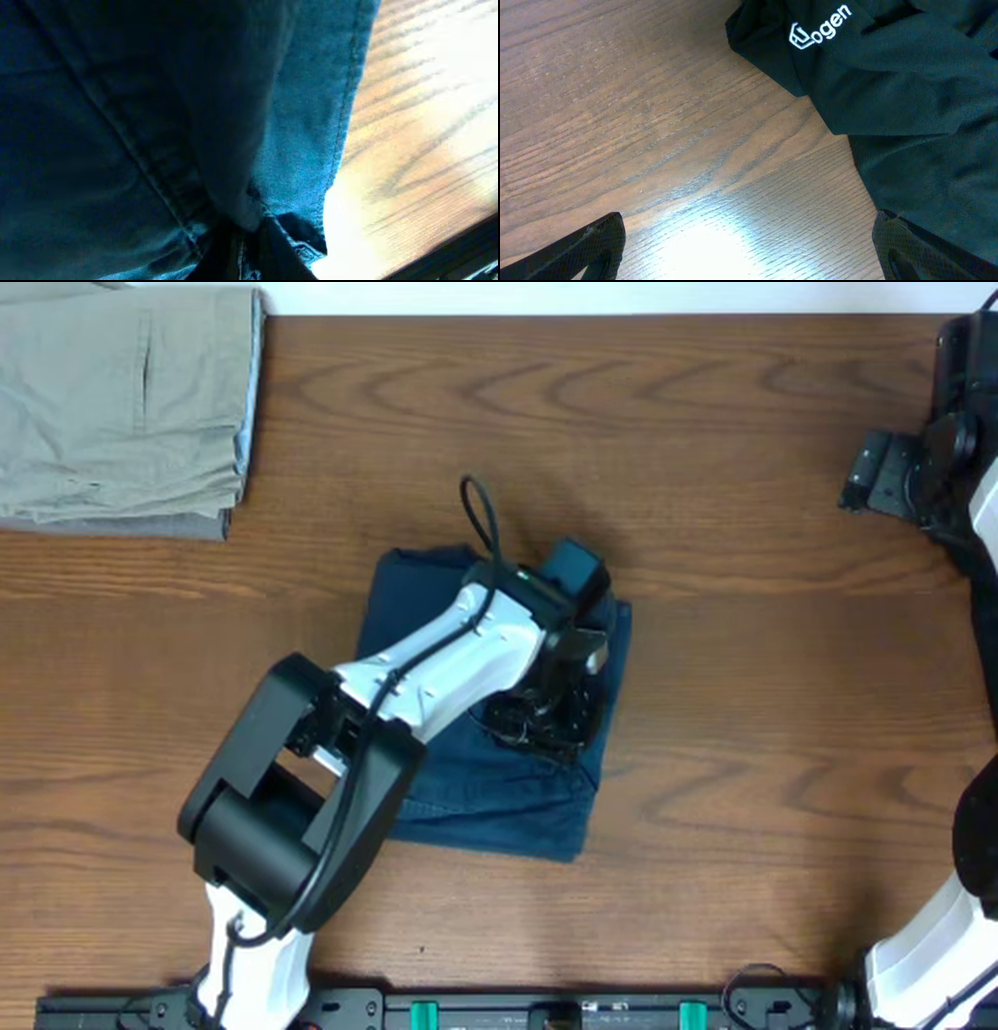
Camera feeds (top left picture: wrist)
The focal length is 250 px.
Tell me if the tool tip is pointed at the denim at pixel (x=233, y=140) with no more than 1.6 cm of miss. no
